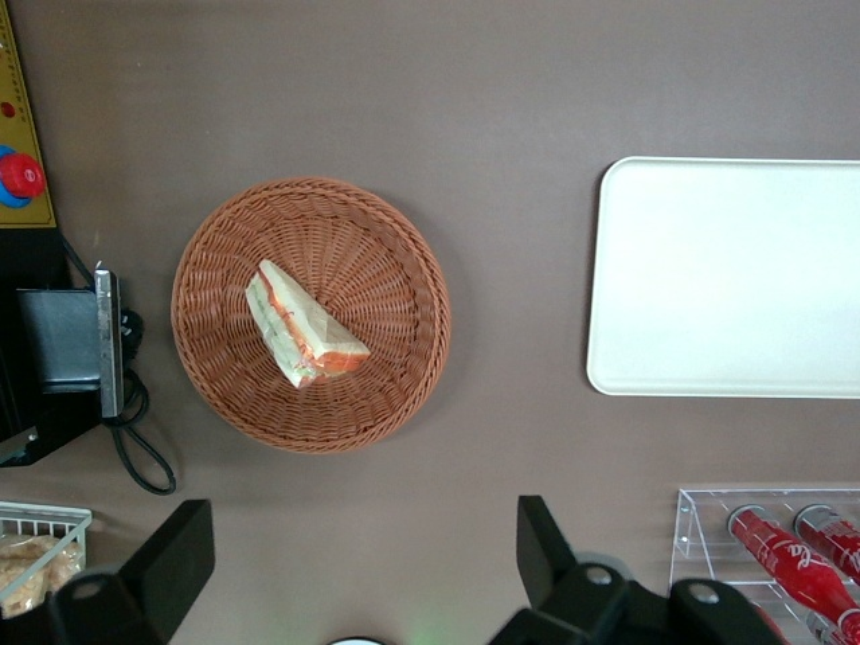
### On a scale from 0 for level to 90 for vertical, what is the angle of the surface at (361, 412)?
About 50 deg.

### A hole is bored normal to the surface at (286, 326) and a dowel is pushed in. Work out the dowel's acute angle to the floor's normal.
About 42 deg.

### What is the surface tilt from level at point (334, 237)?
About 2 deg.

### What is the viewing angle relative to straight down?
About 12 deg.

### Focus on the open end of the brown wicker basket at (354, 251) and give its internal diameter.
About 10.7 in.

